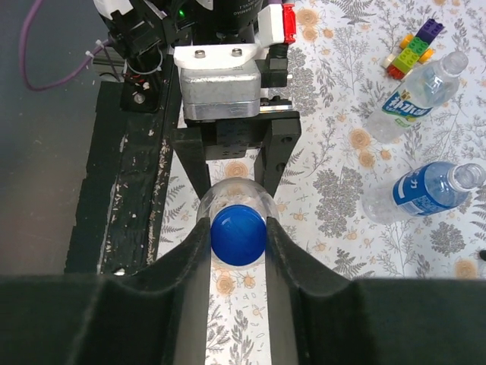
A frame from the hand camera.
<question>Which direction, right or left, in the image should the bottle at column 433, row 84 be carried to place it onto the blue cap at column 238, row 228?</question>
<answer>left</answer>
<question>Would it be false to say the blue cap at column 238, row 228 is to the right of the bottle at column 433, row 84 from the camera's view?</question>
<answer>yes</answer>
